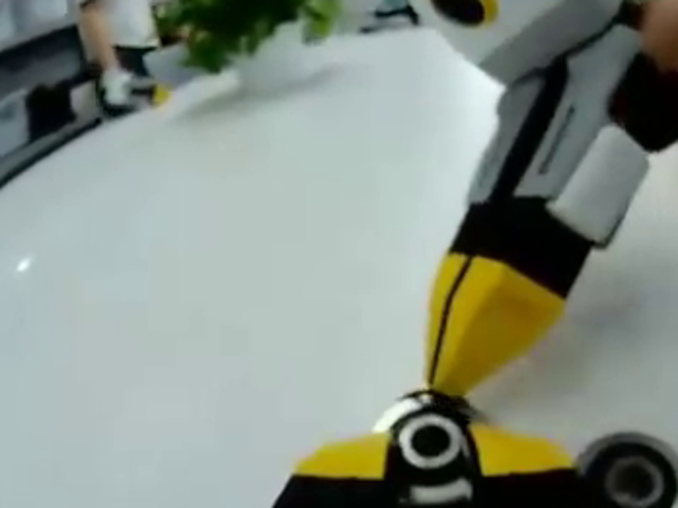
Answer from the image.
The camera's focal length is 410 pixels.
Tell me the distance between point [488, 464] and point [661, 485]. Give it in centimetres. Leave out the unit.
6.3

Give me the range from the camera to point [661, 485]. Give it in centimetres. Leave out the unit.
8.1

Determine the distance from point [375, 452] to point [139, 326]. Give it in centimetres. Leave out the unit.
18.9

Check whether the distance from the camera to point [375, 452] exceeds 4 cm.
Yes

